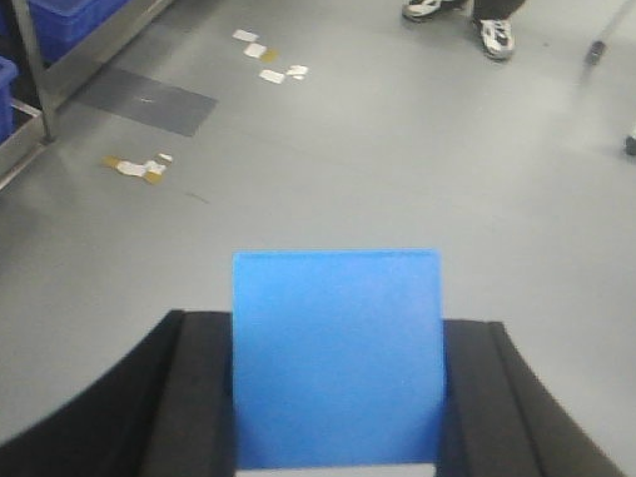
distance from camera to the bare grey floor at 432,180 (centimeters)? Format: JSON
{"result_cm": 161.3}
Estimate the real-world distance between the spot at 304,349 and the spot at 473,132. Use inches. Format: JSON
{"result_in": 68.6}
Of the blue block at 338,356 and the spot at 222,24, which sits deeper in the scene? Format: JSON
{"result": "spot at 222,24"}
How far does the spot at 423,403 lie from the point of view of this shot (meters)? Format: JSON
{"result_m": 0.107}
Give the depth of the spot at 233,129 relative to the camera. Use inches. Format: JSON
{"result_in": 63.1}
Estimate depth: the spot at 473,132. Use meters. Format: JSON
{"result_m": 1.759}
